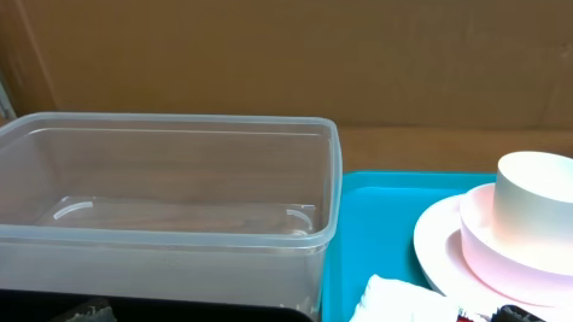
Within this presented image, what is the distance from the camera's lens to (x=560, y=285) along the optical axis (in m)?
0.256

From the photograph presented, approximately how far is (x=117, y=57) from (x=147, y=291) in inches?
18.97

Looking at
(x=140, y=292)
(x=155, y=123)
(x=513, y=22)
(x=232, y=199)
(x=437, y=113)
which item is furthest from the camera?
(x=437, y=113)

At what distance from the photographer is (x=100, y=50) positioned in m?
0.637

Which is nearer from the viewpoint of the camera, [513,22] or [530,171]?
[530,171]

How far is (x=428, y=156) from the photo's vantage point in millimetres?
517

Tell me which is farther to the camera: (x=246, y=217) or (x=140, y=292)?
(x=246, y=217)

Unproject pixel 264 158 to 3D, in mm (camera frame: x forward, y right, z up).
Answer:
(399, -21, 2)

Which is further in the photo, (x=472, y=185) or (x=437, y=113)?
(x=437, y=113)

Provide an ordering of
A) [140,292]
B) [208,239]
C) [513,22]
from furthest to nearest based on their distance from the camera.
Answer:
[513,22] → [140,292] → [208,239]

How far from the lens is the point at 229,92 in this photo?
632mm

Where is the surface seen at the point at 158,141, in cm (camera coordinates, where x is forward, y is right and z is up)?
(40.4, -12.9, 1.9)

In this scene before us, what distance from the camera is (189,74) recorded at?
629 mm

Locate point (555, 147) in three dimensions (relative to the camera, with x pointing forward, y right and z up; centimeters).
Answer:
(52.6, 37.5, 1.9)

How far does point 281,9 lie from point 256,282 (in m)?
0.424

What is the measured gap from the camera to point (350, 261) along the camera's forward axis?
33.9cm

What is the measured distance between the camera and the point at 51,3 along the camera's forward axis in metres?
0.614

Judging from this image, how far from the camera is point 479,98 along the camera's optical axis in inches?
22.58

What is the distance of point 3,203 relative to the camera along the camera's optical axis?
36.9 centimetres

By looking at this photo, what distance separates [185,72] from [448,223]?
1.493 ft

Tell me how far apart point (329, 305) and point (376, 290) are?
0.139 feet

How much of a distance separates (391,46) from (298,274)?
0.418 m
